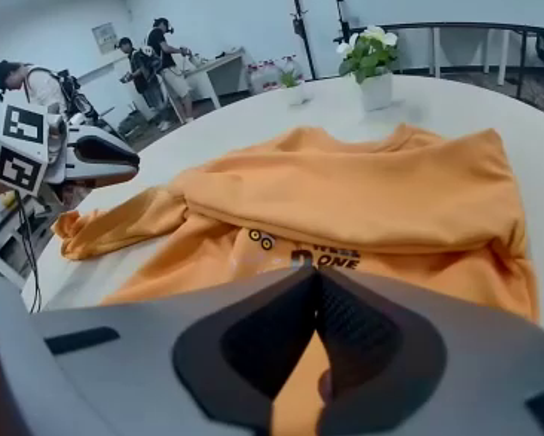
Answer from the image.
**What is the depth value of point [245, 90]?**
339 centimetres.

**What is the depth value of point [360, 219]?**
18 centimetres.

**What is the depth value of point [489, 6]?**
29 centimetres.

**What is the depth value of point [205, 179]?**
26 centimetres.

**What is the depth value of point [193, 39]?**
305 centimetres.

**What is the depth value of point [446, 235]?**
14 centimetres.

